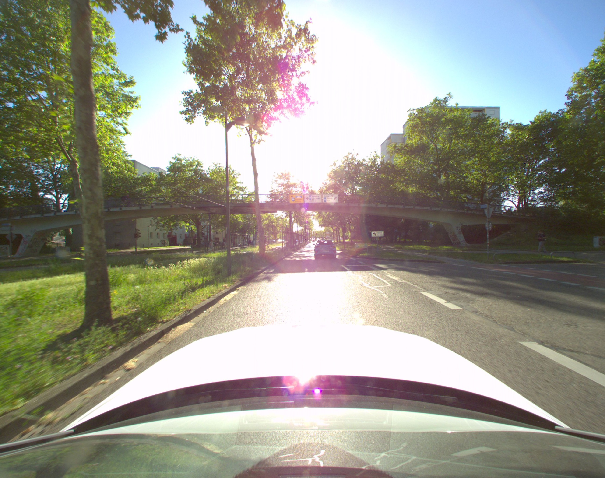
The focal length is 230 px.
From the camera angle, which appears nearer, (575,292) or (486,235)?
(575,292)

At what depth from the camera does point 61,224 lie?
84.3 feet

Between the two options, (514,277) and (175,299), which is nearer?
(175,299)

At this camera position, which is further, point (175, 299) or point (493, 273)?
point (493, 273)

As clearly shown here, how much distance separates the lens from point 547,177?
2908 centimetres

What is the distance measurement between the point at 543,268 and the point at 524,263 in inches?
95.1

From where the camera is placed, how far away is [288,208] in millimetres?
27157

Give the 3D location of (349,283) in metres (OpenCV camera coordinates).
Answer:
(1.40, 1.50, 7.44)

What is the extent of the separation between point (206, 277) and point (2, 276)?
9274mm

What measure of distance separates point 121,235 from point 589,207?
238 feet

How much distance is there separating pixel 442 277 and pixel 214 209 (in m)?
23.5

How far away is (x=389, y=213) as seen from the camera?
2797cm

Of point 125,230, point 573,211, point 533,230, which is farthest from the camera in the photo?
point 125,230

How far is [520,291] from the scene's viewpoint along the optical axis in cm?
592

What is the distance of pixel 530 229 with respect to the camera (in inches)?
1081

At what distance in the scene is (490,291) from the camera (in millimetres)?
6045

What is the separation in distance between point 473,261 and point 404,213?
15.0 metres

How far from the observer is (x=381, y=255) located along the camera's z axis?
17.1m

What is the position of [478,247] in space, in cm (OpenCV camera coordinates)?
(1916, 103, 2524)

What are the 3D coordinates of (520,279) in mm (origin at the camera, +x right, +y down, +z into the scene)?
(7209, 1373, 7635)

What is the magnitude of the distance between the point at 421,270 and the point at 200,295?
350 inches

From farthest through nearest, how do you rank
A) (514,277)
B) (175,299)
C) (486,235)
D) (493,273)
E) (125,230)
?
(125,230) > (486,235) > (493,273) > (514,277) > (175,299)

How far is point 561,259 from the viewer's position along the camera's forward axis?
13054 mm
